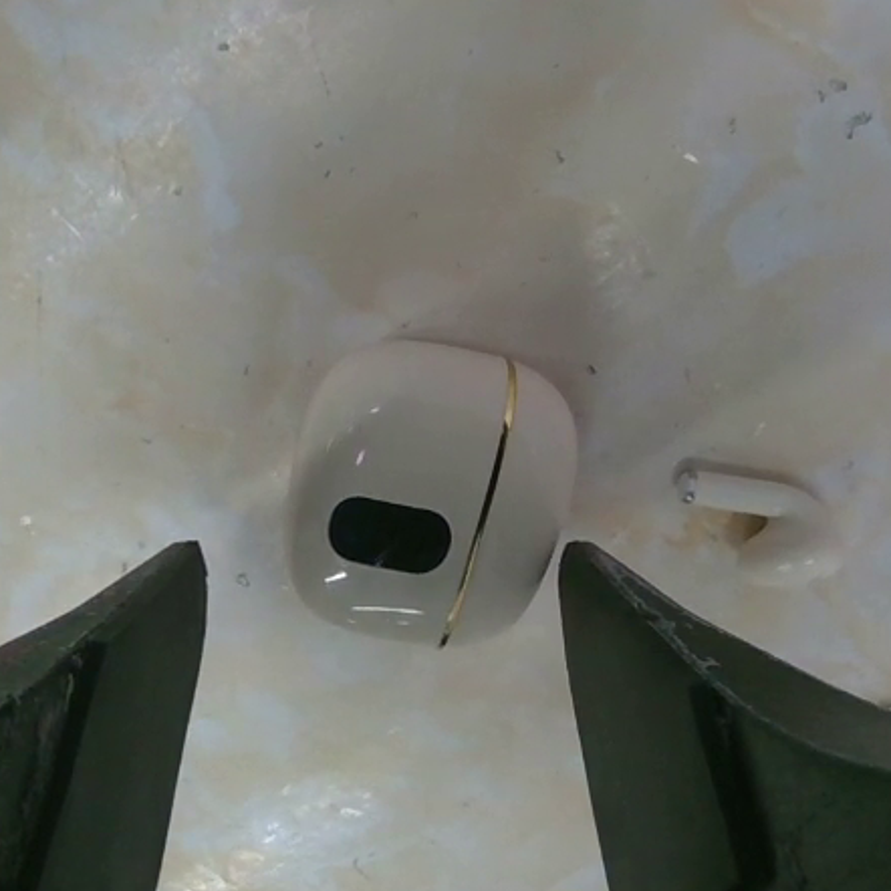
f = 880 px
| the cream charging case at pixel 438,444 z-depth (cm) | 12.9 |
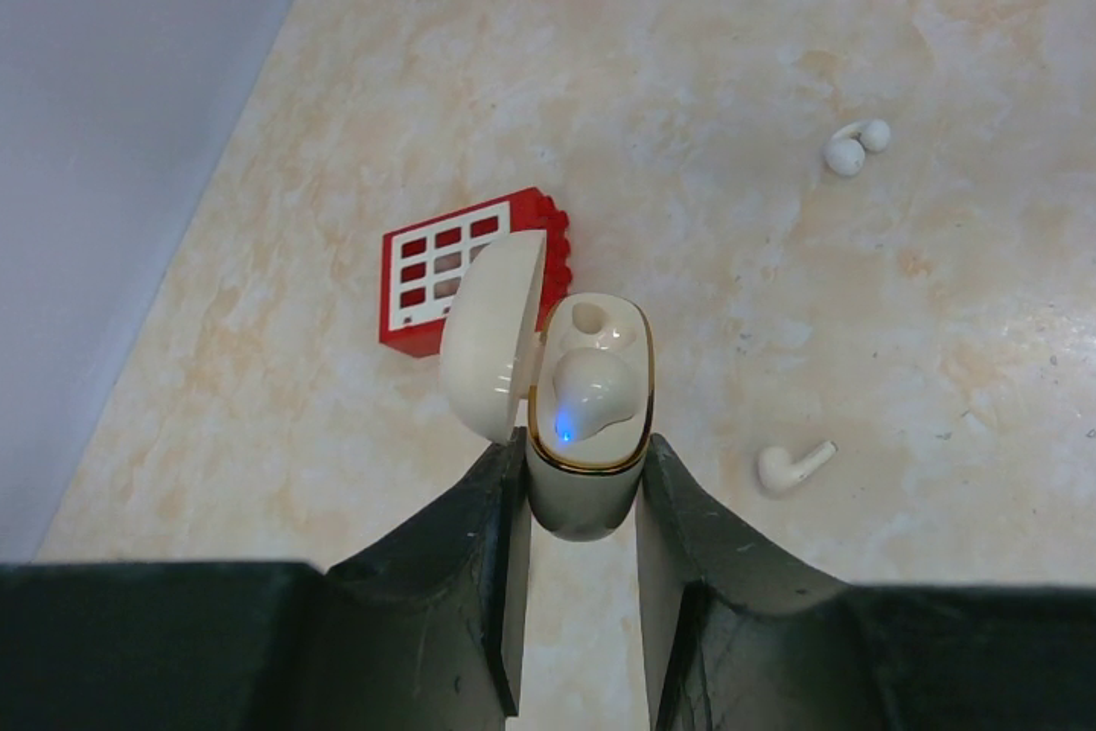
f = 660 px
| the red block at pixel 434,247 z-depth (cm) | 34.1 |
